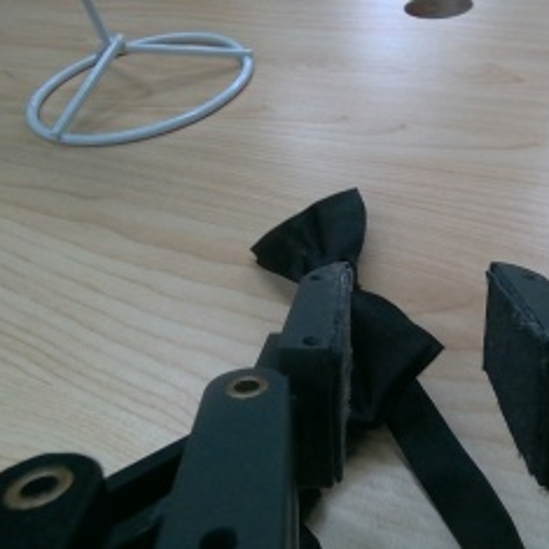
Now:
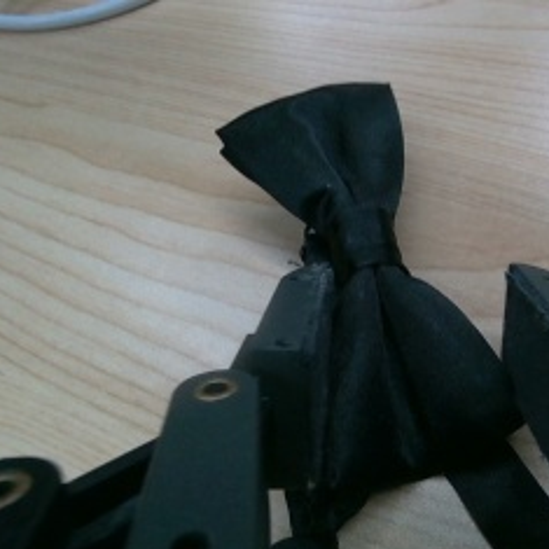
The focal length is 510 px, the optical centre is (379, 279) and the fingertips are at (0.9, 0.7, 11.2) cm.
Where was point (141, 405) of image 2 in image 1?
[155, 406]
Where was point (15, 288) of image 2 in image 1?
[66, 326]
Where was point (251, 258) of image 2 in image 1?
[244, 305]
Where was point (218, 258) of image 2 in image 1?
[221, 305]
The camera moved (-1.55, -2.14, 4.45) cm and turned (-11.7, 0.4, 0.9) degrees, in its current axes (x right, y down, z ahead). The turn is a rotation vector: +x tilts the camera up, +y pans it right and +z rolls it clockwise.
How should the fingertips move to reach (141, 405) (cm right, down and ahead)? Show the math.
Same point in image 1: (155, 406)
Lens distortion: small
With the camera's turn undone = (155, 406) rotated by (11.7, -0.4, -0.9) degrees = (159, 303)
Disparity in y = 303 − 405 = -102 px
Pixels from centre = 303 − 279 = 24 px
Depth = (focal length × move down − pixels from centre × move ahead) / disparity = (510 × (-2.14) − 24 × 4.45) / (-102) = (-1091.4 − 106.8) / (-102) = -1198.2 / (-102) = 11.7 cm
Right of the camera = (x − centre x) × depth / focal length = (141 − 379) × 11.7 / 510 = -5.5 cm
Down from the camera = (y − centre y) × depth / focal length = (405 − 279) × 11.7 / 510 = 2.9 cm
From the fingertips = (right, down, depth) − fingertips = (-5.5, 2.9, 11.7) − (0.9, 0.7, 11.2) = (-6.4, 2.2, 0.5) cm
Between the fingers? no
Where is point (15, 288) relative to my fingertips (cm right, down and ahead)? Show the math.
Same point in image 1: (66, 326)
Lens distortion: small
With the camera's turn undone = (66, 326) rotated by (11.7, -0.4, -0.9) degrees = (61, 226)
Disparity in y = 226 − 288 = -62 px
Pixels from centre = 226 − 279 = -53 px
Depth = (focal length × move down − pixels from centre × move ahead) / disparity = (510 × (-2.14) − (-53) × 4.45) / (-62) = (-1091.4 − (-235.85)) / (-62) = -855.55 / (-62) = 13.8 cm
Right of the camera ≈ -10.0 cm
Down from the camera ≈ 0.2 cm
From the fingertips = (right, down, depth) − fingertips = (-10.0, 0.2, 13.8) − (0.9, 0.7, 11.2) = (-10.9, -0.5, 2.6) cm
Between the fingers? no
